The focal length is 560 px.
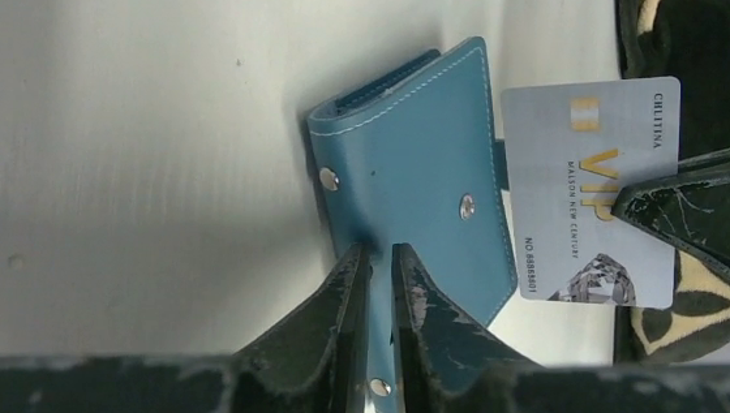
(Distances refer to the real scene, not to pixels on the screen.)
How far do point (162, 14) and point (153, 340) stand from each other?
6.5 centimetres

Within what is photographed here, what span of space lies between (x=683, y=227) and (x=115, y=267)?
0.16 metres

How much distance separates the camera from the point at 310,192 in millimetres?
151

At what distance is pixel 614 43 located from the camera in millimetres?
406

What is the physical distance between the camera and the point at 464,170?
177 millimetres

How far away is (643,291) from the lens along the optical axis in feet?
0.64

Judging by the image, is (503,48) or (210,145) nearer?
(210,145)

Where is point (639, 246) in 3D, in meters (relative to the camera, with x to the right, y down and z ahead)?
(0.094, 0.014, 0.189)

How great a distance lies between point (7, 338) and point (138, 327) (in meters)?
0.02

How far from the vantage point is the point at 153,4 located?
0.11 metres

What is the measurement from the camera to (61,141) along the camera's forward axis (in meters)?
0.10

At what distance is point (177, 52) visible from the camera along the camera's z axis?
0.11 m

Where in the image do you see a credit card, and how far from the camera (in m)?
[595,197], 0.186 m

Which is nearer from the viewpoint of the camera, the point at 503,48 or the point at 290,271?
the point at 290,271

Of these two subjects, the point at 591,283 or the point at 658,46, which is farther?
the point at 658,46

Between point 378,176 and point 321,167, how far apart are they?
1.5cm

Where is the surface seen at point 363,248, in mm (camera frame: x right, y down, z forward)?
(0, 10, 135)

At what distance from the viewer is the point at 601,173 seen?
0.18 metres
